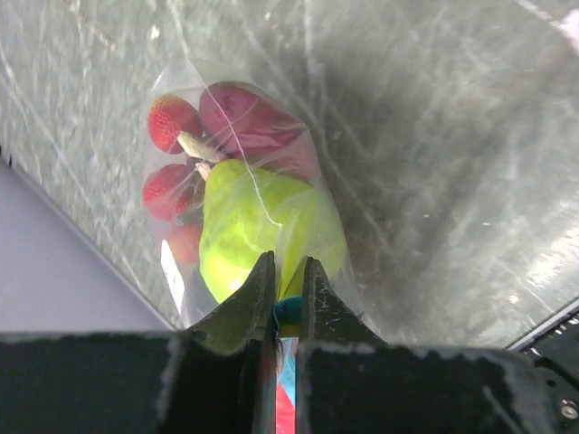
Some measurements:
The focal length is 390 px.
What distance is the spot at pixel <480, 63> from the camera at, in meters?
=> 0.253 metres
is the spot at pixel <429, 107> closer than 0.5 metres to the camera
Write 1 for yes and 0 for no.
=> 1
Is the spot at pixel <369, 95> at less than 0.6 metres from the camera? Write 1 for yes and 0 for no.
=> 1
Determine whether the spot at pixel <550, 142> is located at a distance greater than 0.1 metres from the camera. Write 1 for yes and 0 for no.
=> 1
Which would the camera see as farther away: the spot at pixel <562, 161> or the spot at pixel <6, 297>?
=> the spot at pixel <6, 297>
